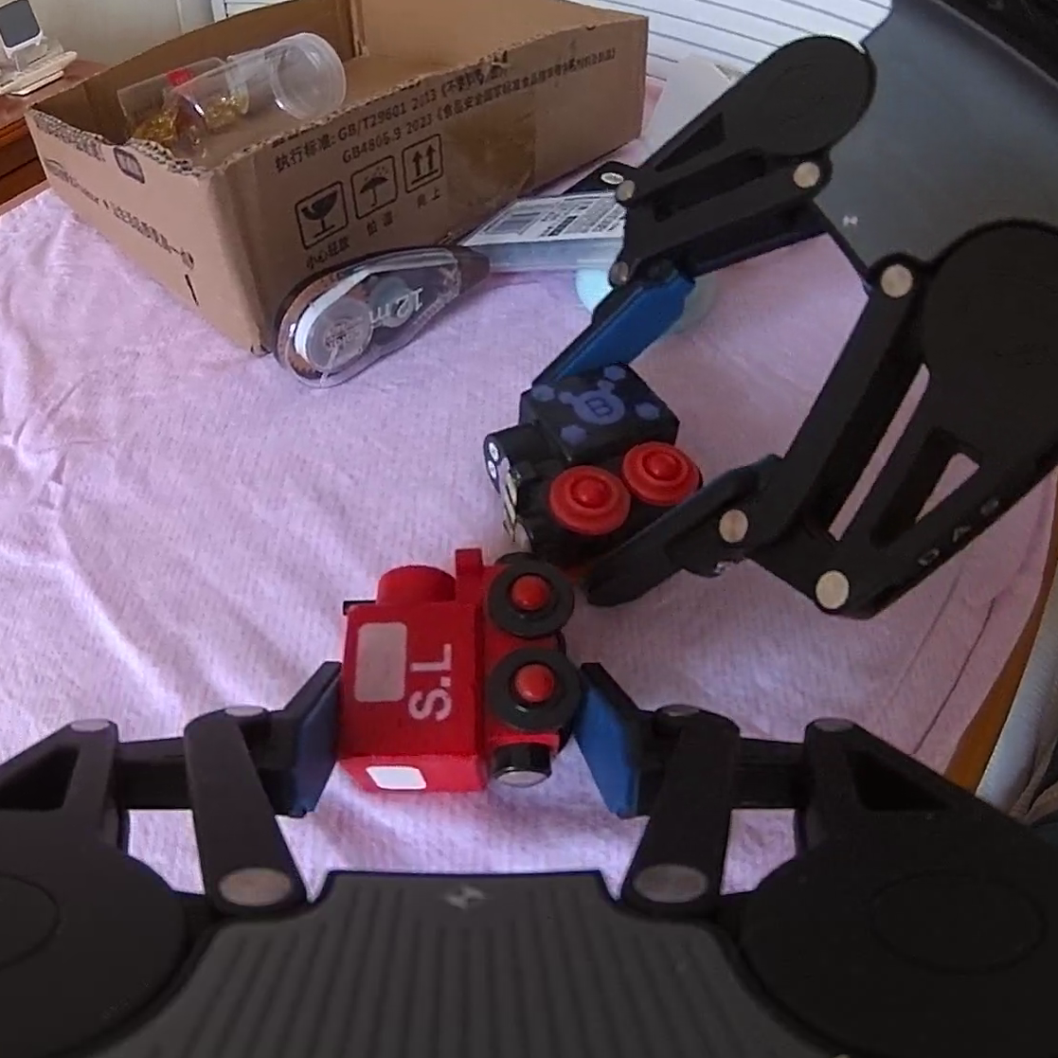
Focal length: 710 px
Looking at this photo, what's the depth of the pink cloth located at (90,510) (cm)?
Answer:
20cm
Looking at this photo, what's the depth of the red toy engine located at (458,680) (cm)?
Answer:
14cm
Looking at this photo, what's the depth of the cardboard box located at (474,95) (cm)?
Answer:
23cm
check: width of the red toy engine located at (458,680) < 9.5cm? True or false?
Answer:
true
